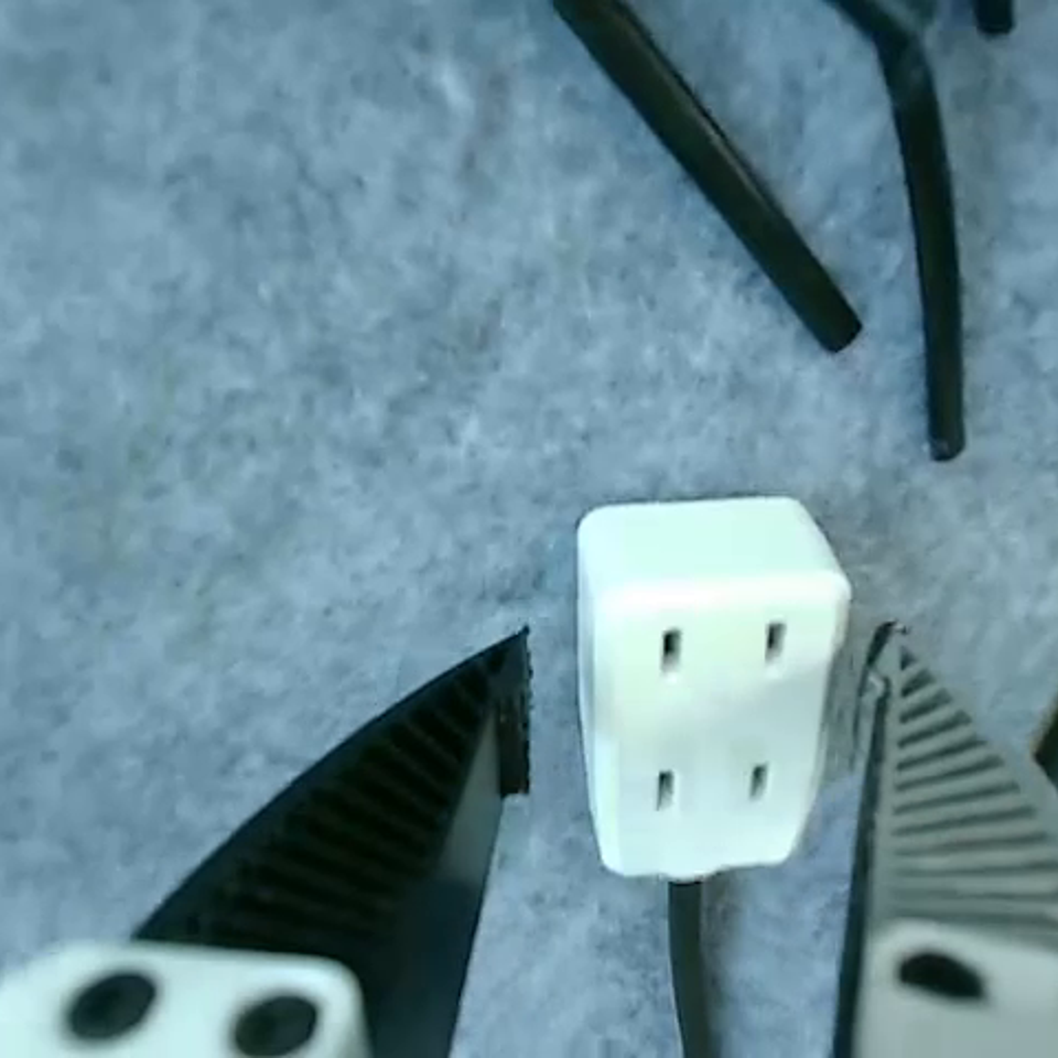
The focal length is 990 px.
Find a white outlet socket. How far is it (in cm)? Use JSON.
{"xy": [704, 717], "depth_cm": 11.8}
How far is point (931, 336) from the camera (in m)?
0.115
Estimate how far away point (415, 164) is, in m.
0.100
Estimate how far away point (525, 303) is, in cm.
10.9
